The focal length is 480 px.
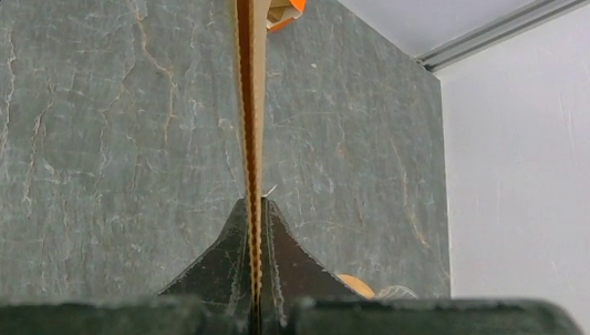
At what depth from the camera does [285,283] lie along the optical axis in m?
0.084

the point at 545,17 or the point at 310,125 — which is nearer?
the point at 310,125

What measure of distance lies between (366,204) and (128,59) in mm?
375

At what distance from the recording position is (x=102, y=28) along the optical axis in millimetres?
460

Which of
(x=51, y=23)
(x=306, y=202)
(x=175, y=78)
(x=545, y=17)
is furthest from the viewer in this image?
(x=545, y=17)

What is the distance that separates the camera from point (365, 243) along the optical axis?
65.6 centimetres

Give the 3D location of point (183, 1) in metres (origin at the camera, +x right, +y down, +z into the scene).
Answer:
(-0.130, -0.192, 0.541)

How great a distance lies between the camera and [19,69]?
0.395 meters

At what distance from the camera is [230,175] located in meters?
0.525

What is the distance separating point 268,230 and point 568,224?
2.274ft

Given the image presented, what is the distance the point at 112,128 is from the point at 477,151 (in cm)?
61.9

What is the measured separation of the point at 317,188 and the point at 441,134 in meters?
0.362

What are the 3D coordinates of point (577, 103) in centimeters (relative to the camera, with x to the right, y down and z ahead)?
(42.0, -9.6, 73.4)

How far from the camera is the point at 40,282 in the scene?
0.367 meters

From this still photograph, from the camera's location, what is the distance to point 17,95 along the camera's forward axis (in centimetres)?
38.8

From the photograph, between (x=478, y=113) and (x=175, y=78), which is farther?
(x=478, y=113)

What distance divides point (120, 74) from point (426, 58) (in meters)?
0.666

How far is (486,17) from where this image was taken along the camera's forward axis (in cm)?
85.5

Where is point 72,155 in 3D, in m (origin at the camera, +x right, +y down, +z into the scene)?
(-0.197, -0.010, 0.408)

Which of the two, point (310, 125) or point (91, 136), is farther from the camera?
point (310, 125)

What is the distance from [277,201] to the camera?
0.562 m

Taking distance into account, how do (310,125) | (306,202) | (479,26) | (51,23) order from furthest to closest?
1. (479,26)
2. (310,125)
3. (306,202)
4. (51,23)

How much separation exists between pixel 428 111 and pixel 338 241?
37.0 centimetres
